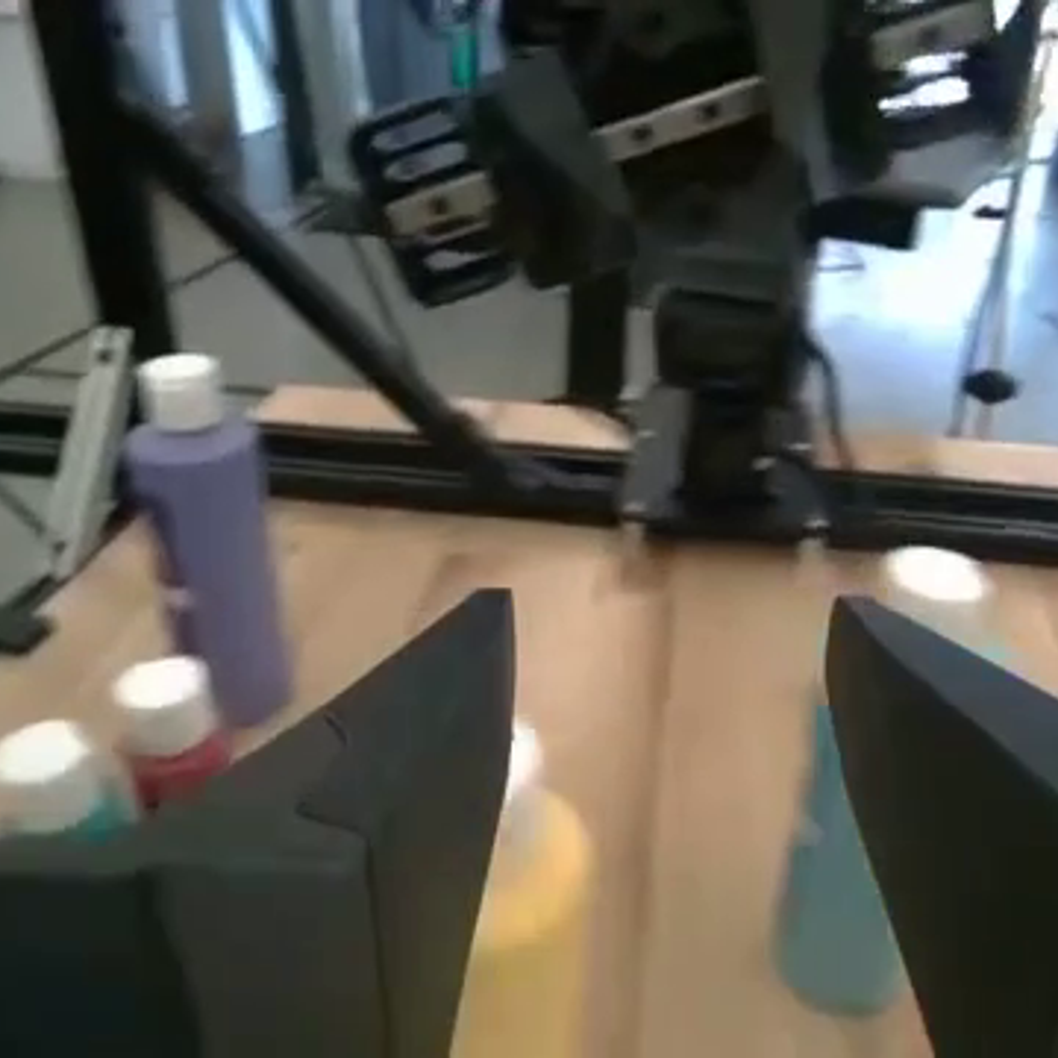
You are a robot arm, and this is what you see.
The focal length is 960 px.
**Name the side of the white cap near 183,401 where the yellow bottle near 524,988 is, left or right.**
right

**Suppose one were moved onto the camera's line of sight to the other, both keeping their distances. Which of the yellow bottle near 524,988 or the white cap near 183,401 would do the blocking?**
the yellow bottle

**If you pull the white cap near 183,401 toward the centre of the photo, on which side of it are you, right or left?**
right

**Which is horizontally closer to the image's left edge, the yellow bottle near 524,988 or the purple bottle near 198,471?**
the purple bottle

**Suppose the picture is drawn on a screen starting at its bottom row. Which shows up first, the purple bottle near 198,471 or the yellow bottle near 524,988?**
the yellow bottle

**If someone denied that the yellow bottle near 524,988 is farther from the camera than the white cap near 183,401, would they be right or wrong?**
right

